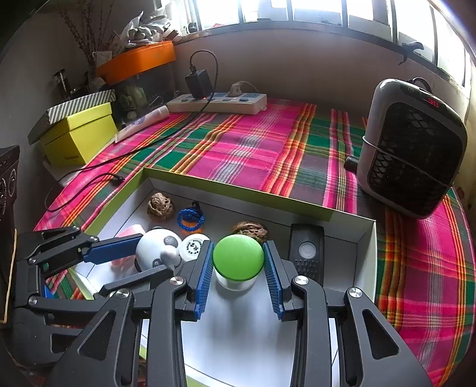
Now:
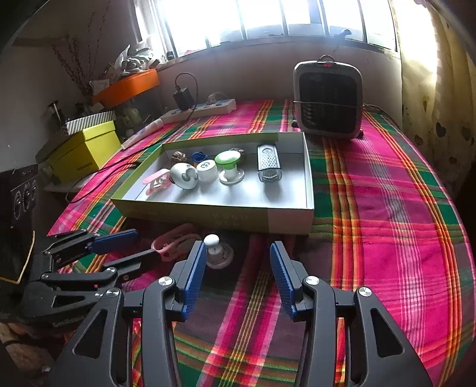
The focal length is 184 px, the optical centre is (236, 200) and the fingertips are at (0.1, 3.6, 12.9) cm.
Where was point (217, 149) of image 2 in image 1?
[223, 206]
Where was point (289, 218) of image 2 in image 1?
out of view
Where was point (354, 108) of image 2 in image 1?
[444, 187]
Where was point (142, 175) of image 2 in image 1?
[115, 214]
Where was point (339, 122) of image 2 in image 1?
[415, 198]
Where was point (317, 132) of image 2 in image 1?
[382, 200]
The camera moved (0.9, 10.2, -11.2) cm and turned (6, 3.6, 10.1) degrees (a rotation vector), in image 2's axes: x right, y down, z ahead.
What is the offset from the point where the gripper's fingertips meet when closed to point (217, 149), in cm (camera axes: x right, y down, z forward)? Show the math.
Same point in image 1: (223, 206)
Lens distortion: small
Without the rotation = (223, 206) rotated by (-6, -3.6, -10.1) degrees = (214, 229)
Disparity in y = 229 - 149 = 80 px
Pixels from centre = 229 - 200 = 29 px
Depth = (focal length × move down - pixels from centre × move ahead) / disparity = (184 × 10.2 - 29 × (-11.2)) / 80 = (1876.8 - (-324.8)) / 80 = 2201.6 / 80 = 27.5 cm
Right of the camera ≈ -2.9 cm
Down from the camera ≈ -7.8 cm
Offset = (right, down, depth) - fingertips = (-2.9, -7.8, 27.5) - (0.1, 3.6, 12.9) = (-3.0, -11.4, 14.6) cm
Between the fingers? no
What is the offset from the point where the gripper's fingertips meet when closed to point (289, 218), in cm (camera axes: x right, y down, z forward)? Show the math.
Same point in image 1: out of view, so can't triangulate
Estimated depth ≈ 14.4 cm
Right of the camera ≈ 4.3 cm
Down from the camera ≈ 1.5 cm
Offset = (right, down, depth) - fingertips = (4.3, 1.5, 14.4) - (0.1, 3.6, 12.9) = (4.2, -2.1, 1.5) cm
Between the fingers? no
